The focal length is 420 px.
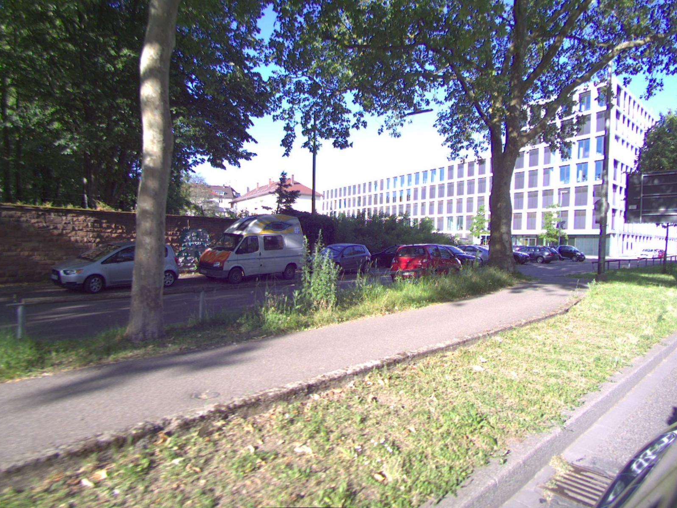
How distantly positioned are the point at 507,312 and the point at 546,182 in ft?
233

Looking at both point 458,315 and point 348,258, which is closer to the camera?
point 458,315

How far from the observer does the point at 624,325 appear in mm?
7140

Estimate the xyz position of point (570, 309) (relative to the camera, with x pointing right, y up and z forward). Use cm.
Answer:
(426, -98, 814)

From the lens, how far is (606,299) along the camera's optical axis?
9.93 m

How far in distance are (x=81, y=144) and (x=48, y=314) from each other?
21.0ft

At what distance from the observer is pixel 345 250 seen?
68.4 ft

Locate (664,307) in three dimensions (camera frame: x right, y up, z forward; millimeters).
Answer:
(6830, -1069, 9413)

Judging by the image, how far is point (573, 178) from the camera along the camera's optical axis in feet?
219

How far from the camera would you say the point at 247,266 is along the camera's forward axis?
1616 cm

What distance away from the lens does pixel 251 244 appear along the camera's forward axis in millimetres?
16975

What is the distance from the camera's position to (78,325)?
7217mm

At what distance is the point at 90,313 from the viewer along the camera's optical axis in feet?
28.2

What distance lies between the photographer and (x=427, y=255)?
15.3 metres

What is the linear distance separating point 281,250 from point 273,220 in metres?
1.25

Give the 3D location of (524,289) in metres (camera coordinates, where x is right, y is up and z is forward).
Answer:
(5.04, -0.93, 11.94)

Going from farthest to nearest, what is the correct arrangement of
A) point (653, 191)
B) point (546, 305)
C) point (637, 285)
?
1. point (653, 191)
2. point (637, 285)
3. point (546, 305)

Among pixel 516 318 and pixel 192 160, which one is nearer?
pixel 516 318

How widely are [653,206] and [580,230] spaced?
52.7 metres

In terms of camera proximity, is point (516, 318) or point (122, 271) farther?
point (122, 271)

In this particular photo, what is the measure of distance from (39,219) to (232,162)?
704 centimetres

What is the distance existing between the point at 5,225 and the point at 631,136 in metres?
79.2

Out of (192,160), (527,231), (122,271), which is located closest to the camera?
(122,271)
